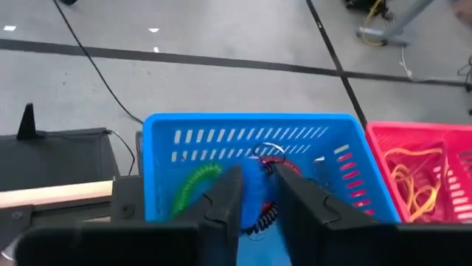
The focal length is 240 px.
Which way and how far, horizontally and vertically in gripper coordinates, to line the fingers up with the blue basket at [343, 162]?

Shift 7 cm to the right and 3 cm down.

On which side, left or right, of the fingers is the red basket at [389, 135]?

I'd say right.

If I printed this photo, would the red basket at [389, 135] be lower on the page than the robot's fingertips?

No.

